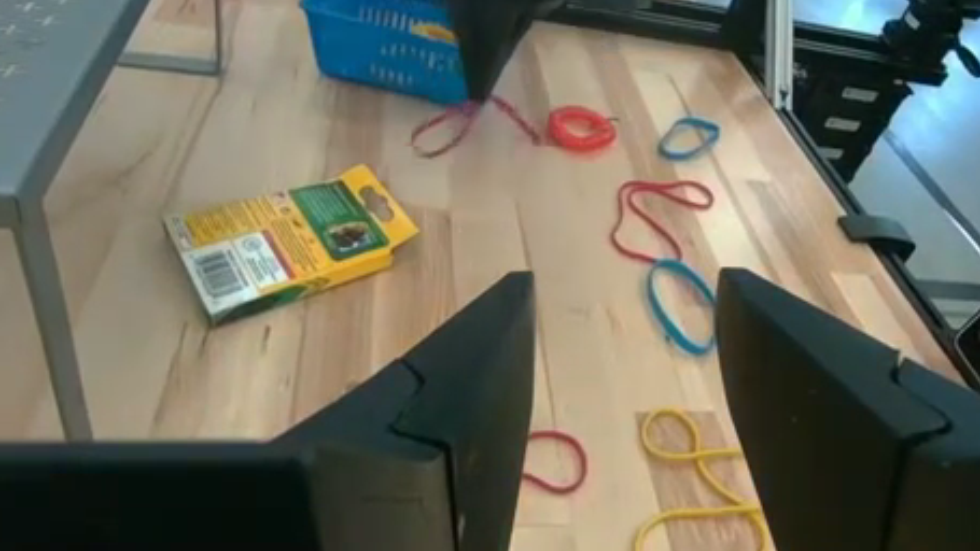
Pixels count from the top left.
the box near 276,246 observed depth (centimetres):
37
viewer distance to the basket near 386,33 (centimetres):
49
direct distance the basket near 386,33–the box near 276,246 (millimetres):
189
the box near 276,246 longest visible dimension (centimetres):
11
